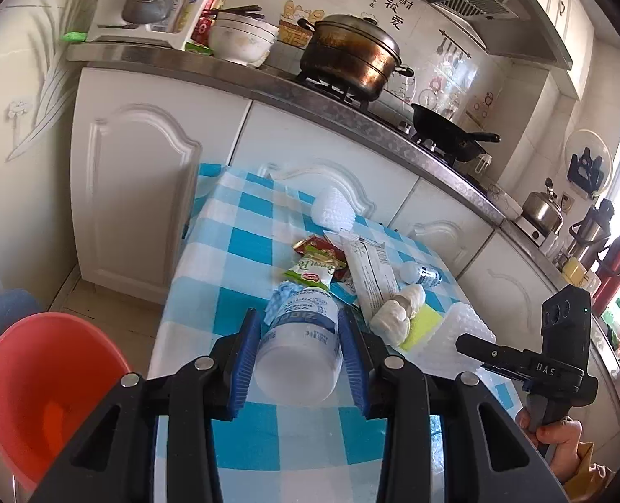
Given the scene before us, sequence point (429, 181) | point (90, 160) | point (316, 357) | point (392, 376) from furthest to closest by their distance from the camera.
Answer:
point (429, 181) → point (90, 160) → point (316, 357) → point (392, 376)

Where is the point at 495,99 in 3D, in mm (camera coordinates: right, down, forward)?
(979, -783, 898)

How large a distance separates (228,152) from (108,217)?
352mm

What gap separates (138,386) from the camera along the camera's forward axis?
2.33 inches

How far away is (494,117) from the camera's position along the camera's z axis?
91.7cm

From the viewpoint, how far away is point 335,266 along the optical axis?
0.33 metres

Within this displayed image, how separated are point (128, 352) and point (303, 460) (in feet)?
2.44

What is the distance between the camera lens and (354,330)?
0.326 feet

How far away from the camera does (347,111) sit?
0.42 metres

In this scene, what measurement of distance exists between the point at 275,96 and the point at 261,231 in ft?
0.82

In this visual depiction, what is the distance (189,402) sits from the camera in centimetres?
5.7

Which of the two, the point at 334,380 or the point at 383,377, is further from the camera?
the point at 334,380

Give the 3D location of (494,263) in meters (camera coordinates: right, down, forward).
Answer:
(0.615, 0.041, 0.692)

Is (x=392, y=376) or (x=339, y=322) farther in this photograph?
(x=339, y=322)

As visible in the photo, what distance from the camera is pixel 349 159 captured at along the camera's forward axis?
20.15 inches

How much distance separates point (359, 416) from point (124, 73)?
64.6 centimetres

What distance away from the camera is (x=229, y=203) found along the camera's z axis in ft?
1.21

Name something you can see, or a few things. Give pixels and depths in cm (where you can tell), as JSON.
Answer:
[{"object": "green snack wrapper", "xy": [310, 269], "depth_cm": 29.8}, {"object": "white plastic bottle", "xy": [299, 345], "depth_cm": 9.6}, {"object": "red bin", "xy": [44, 386]}]
